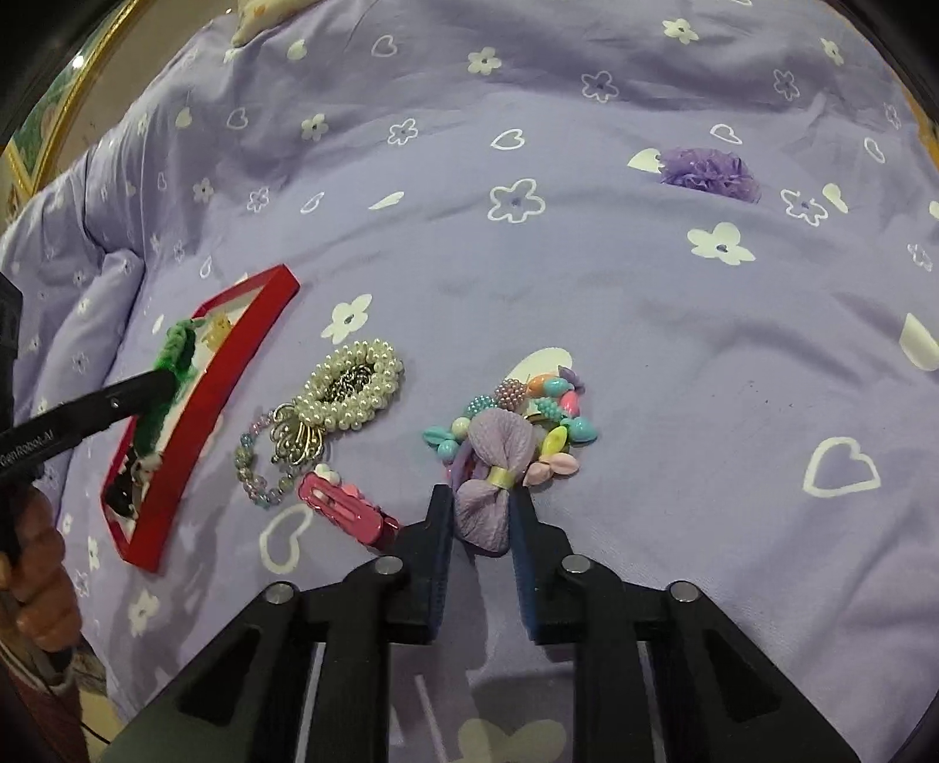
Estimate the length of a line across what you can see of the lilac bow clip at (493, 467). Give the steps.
True span ≈ 5.0 cm
Endpoints: (473, 544), (509, 412)
Apparent span = √((509 - 473)² + (544 - 412)²) = 137 px
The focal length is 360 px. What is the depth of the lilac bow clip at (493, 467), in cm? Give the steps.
Depth = focal length · true span / apparent span = 360 · 5.0 / 137 = 13.1 cm
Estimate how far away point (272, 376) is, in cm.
23.2
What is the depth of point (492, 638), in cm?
10.3
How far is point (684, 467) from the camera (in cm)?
11.8
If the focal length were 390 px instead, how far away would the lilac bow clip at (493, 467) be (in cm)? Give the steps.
Depth = focal length · true span / apparent span = 390 · 5.0 / 137 = 14.2 cm
